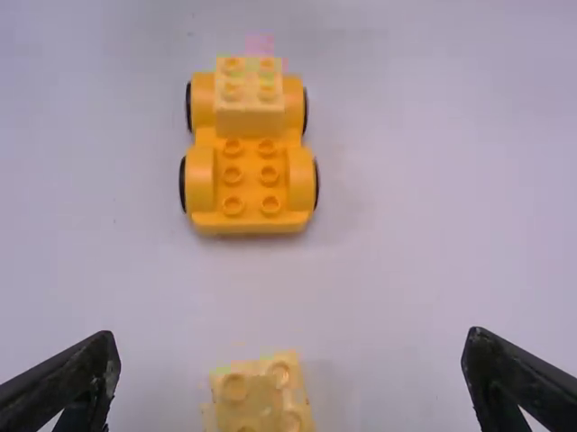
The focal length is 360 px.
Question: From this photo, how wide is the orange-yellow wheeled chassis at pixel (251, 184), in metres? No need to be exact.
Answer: about 0.05m

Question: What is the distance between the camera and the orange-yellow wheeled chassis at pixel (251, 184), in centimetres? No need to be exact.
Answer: about 16cm

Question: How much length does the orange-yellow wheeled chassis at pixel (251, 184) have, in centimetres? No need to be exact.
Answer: about 8cm

